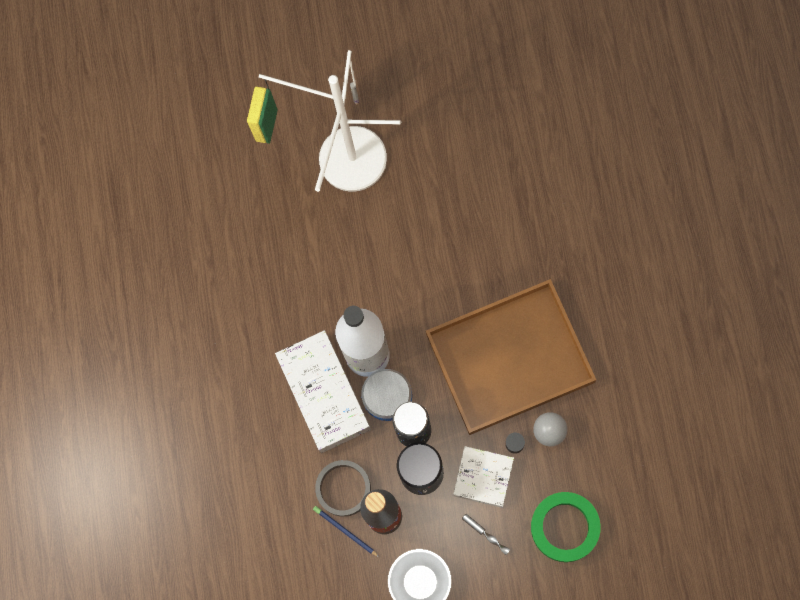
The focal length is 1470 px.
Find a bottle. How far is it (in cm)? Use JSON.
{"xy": [381, 511], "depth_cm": 225.5}
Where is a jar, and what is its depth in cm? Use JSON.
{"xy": [412, 423], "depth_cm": 235.8}
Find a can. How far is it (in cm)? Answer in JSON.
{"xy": [420, 468], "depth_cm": 236.5}
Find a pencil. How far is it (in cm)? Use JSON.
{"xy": [345, 531], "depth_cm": 244.9}
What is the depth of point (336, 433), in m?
2.455
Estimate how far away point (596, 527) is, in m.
2.413
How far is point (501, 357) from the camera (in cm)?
251.0
